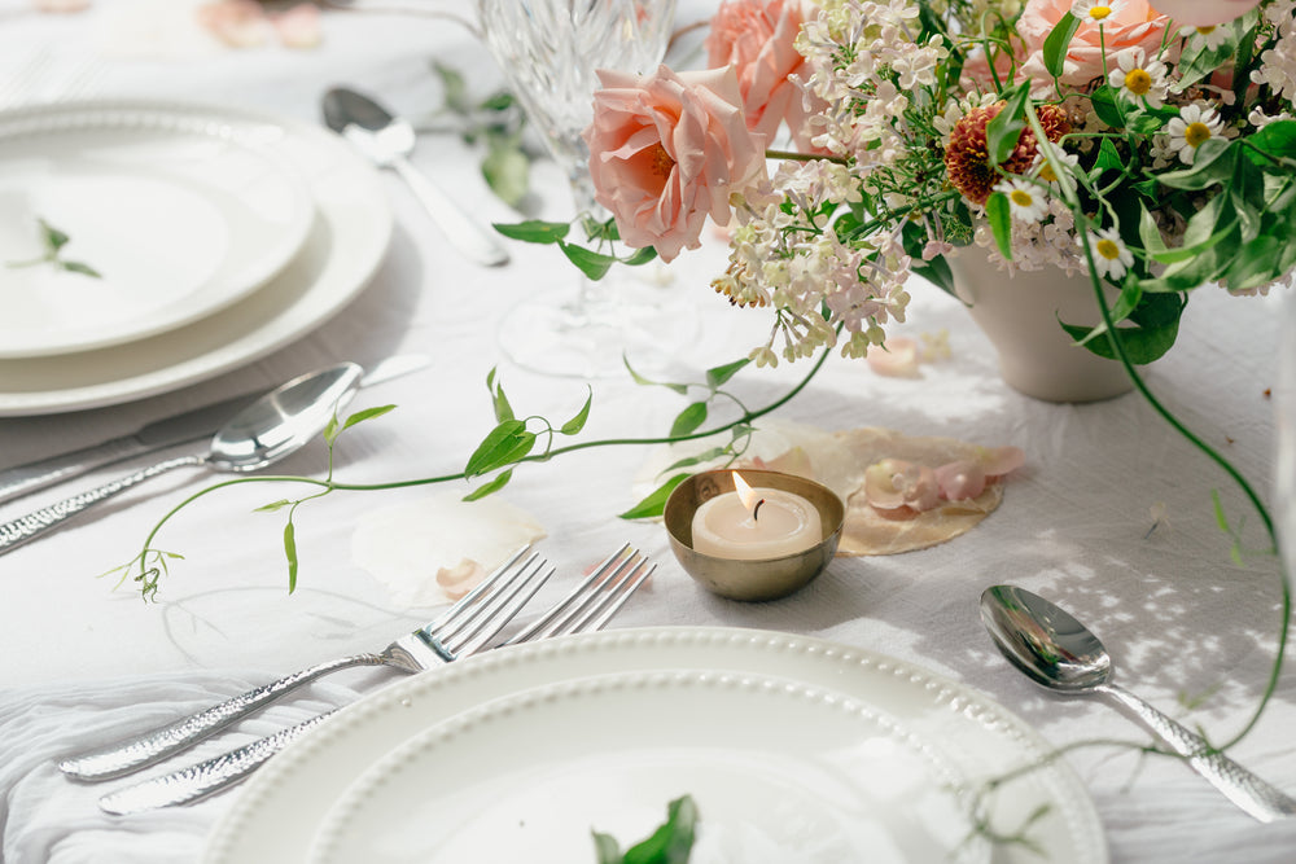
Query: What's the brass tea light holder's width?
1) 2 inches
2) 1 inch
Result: 1) 2 inches
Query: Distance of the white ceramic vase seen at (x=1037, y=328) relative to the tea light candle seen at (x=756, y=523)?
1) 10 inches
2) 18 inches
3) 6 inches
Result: 3) 6 inches
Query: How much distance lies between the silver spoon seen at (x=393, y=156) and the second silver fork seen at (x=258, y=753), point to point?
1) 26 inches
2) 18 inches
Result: 2) 18 inches
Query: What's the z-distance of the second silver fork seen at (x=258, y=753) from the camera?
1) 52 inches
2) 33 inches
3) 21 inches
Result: 3) 21 inches
